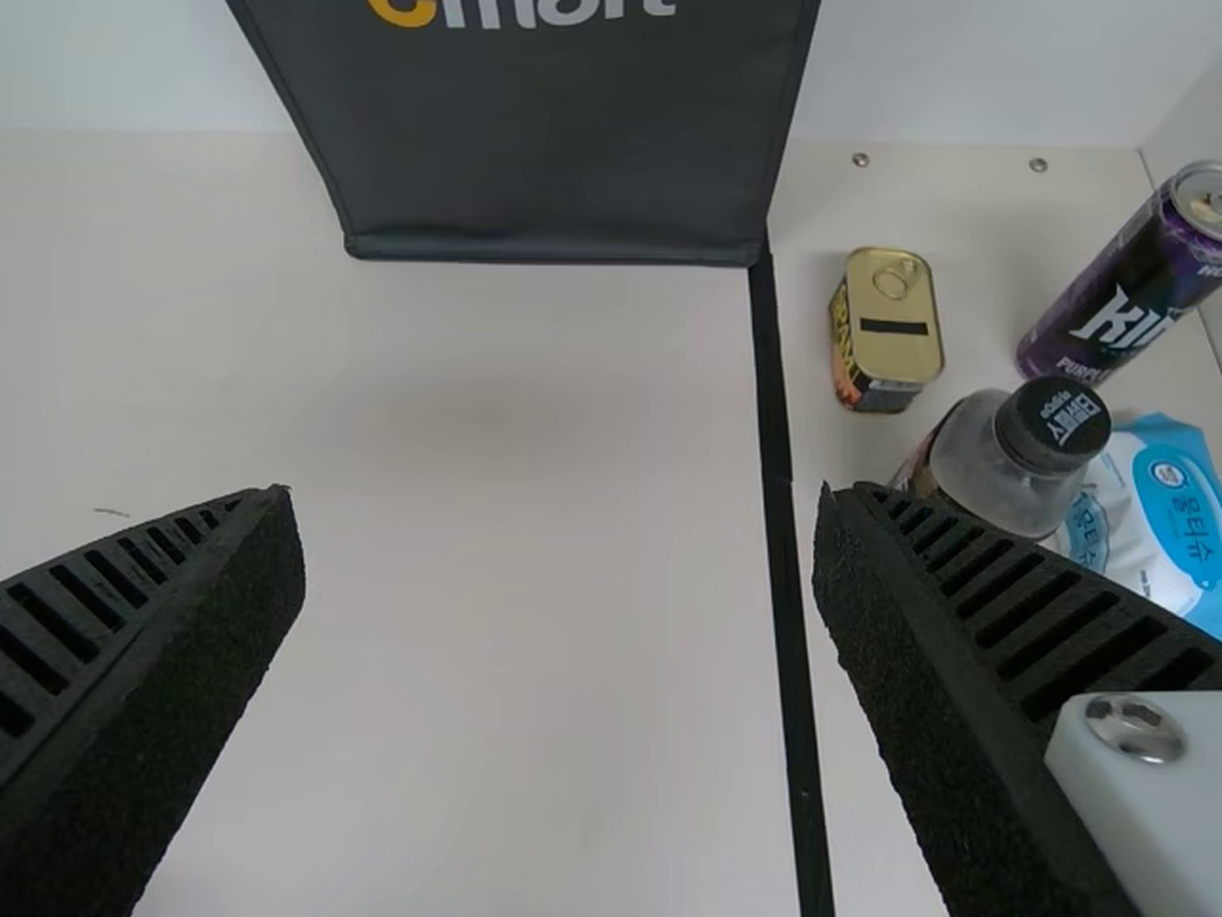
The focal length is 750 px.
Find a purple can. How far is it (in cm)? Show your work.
Pixel: (1131, 276)
Opposite edges: (1101, 250), (1175, 319)
Apparent size = sqrt((1175 - 1101)^2 + (319 - 250)^2) = 101 px
True size ≈ 5.5 cm
Distance from the camera = focal length * true size / apparent size = 750 * 5.5 / 101 = 40.8 cm
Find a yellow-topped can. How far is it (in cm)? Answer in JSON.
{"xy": [888, 323], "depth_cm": 47.2}
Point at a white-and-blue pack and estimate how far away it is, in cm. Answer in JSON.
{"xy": [1161, 516], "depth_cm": 41.4}
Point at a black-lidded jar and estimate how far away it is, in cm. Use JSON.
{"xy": [1012, 457], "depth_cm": 31.6}
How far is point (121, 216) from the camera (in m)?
0.56
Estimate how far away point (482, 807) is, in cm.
39.5
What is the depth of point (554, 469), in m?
0.48
